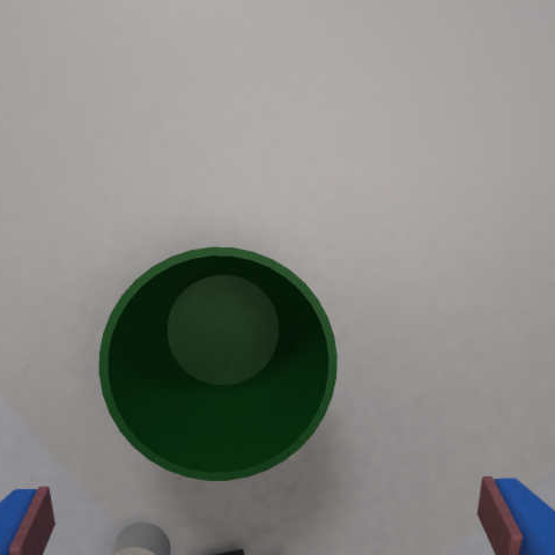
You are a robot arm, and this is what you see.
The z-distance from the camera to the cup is 29.4 centimetres.
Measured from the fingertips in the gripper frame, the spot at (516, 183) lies 12.1 centimetres to the right, 1.8 centimetres up and 19.4 centimetres forward.
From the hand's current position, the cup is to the left.
